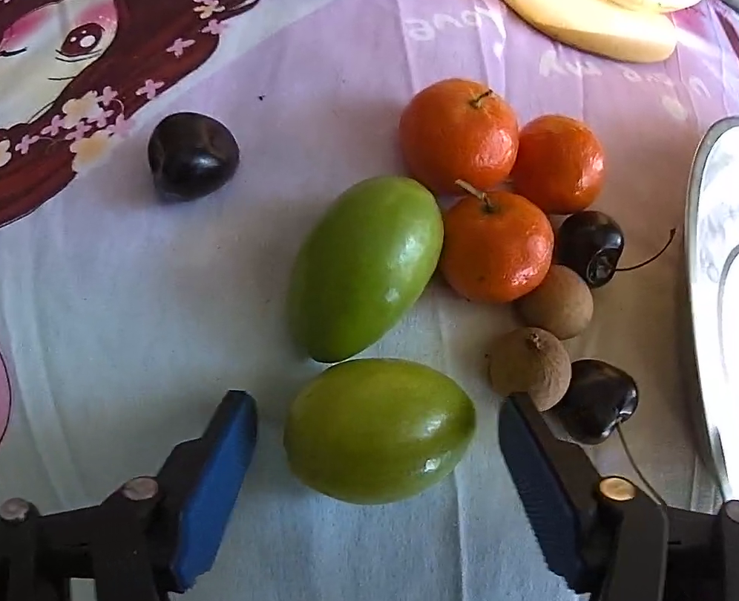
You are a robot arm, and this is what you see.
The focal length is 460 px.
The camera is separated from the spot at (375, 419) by 10.4cm.
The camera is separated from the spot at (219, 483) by 8.7cm.
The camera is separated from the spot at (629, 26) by 18.5cm.
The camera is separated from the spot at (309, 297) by 11.9cm.
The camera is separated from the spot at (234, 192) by 14.2cm.
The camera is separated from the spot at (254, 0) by 16.4cm.
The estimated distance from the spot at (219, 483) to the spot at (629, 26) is 27.3cm.
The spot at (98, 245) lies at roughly 12.9cm from the camera.
